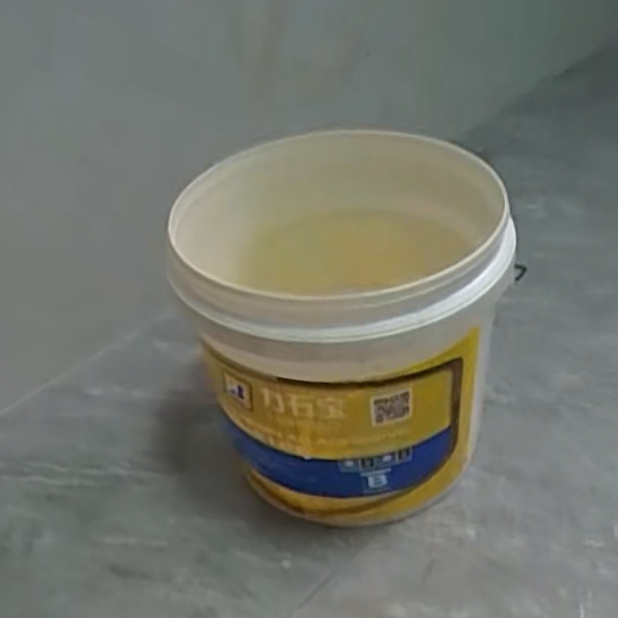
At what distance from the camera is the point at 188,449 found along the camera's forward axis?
74.8cm

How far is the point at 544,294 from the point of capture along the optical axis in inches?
33.60

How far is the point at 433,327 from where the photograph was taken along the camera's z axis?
53.3 cm

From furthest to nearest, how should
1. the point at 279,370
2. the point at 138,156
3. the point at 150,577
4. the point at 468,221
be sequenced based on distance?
the point at 138,156 → the point at 468,221 → the point at 150,577 → the point at 279,370

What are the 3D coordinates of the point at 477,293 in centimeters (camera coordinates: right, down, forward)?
(11.6, -1.1, 54.2)

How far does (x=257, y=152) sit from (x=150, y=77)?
1.222 feet

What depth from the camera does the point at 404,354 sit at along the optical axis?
54.0 cm

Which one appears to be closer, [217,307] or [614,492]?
[217,307]

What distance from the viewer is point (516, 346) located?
80.0 centimetres

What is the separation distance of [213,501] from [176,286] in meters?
0.221

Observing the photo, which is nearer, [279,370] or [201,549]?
[279,370]

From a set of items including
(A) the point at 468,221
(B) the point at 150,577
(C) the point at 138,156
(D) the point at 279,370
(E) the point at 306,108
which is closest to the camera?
(D) the point at 279,370

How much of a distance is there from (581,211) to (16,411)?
2.359ft

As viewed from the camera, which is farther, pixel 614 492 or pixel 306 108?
pixel 306 108

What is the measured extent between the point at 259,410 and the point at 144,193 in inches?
11.23

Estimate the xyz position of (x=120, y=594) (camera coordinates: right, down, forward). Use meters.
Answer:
(-0.149, 0.225, 0.634)

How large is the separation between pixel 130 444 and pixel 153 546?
126 mm

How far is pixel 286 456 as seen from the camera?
0.620m

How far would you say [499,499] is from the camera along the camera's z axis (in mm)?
661

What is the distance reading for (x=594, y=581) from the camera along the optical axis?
0.594 m

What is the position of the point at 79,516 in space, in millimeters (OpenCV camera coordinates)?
(-200, 180, 701)

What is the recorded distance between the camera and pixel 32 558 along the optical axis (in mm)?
668

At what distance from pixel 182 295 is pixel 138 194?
0.241 m
